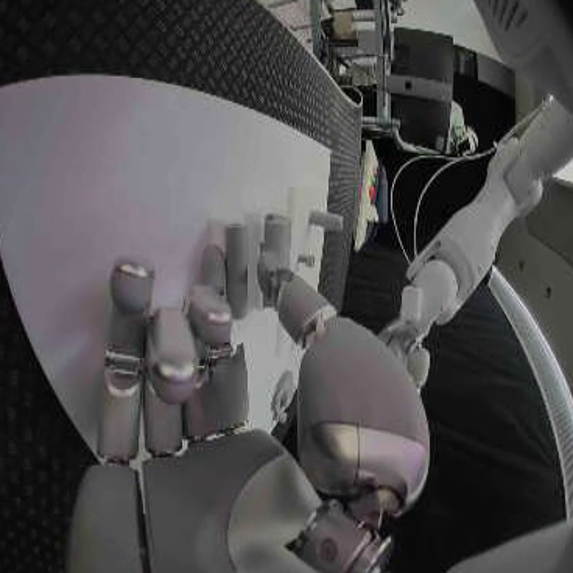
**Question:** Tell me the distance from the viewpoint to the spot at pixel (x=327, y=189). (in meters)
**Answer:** approx. 0.350 m

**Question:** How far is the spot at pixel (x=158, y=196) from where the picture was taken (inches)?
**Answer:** approx. 3.6 in

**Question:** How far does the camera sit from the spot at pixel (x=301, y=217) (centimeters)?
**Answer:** approx. 25.1 cm

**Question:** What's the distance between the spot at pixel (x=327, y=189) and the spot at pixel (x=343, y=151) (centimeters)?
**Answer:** approx. 13.1 cm

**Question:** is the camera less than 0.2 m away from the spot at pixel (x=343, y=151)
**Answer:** nope

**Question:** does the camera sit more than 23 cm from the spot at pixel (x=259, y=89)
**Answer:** nope

